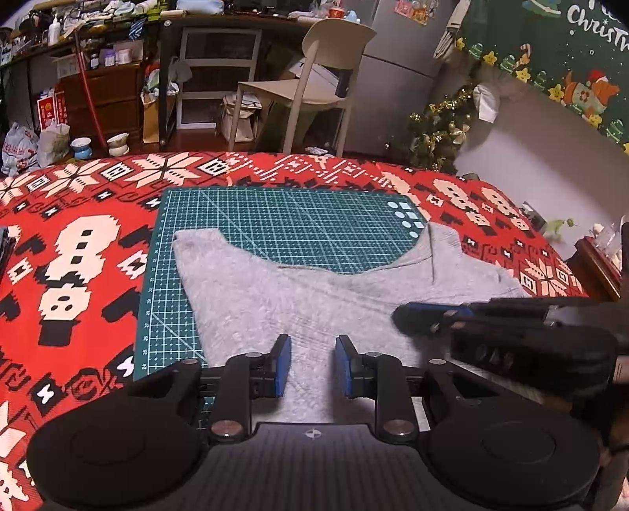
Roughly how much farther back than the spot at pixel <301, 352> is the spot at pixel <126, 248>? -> 4.7 cm.
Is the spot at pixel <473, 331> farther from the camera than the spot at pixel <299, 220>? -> Nope.
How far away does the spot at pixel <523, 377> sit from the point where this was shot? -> 9.4 cm.
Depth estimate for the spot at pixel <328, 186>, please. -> 34.8 cm.
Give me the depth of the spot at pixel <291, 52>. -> 128.6 cm.
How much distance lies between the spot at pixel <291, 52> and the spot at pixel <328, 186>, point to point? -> 147.6 cm.
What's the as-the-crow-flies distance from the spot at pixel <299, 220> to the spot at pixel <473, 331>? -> 19.8 cm.
